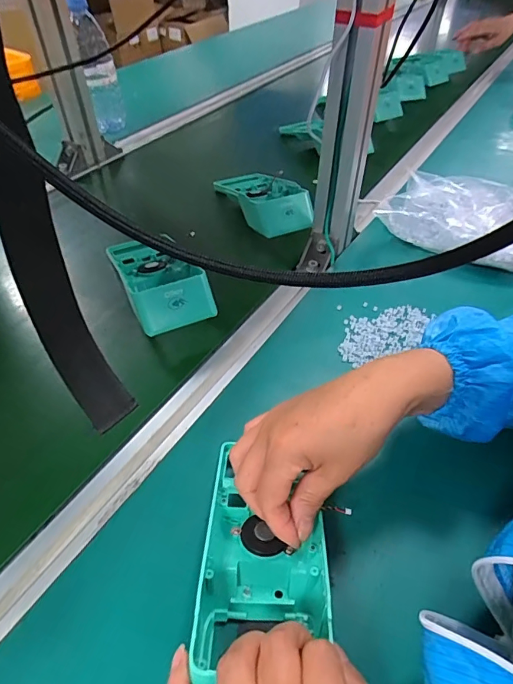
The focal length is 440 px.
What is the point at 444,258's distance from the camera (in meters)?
0.129

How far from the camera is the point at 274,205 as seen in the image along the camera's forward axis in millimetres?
577

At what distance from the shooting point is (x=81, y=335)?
238mm

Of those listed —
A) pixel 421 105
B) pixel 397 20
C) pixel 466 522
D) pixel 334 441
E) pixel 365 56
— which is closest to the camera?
pixel 334 441

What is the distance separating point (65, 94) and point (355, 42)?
45.5cm

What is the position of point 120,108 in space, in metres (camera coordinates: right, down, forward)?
(-0.251, -0.434, 0.842)

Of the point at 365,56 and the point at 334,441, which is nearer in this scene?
the point at 334,441

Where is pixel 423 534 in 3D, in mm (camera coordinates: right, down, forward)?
(131, 151, 333)

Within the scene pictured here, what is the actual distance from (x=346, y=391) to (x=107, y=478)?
0.215 meters

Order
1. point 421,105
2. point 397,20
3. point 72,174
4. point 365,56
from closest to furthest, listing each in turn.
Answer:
point 365,56
point 72,174
point 421,105
point 397,20

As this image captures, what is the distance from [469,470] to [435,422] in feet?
0.239

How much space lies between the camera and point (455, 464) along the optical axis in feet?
1.182

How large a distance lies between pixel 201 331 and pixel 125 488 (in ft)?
0.628

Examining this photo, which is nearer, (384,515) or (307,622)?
(307,622)

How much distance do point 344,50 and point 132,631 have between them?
1.637 feet

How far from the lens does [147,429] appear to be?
0.399 meters

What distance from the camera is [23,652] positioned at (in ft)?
0.928

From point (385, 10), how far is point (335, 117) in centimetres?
9.9

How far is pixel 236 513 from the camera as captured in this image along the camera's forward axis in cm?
33.1

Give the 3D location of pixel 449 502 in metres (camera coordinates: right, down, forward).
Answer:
(0.157, 0.130, 0.345)

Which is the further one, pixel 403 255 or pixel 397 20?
pixel 397 20

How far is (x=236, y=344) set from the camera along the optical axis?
1.545 ft

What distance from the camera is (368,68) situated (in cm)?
42.5
